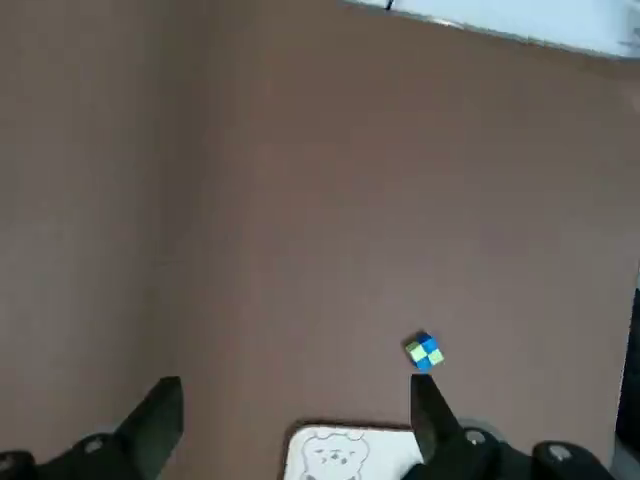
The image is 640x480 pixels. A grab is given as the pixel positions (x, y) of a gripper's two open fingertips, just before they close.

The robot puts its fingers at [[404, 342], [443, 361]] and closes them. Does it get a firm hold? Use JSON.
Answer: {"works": true}

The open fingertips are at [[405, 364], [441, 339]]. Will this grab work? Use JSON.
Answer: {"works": true}

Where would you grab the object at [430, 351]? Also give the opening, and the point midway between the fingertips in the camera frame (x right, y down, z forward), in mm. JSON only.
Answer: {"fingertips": [[405, 362], [440, 341]], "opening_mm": 63, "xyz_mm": [153, 166, 581]}

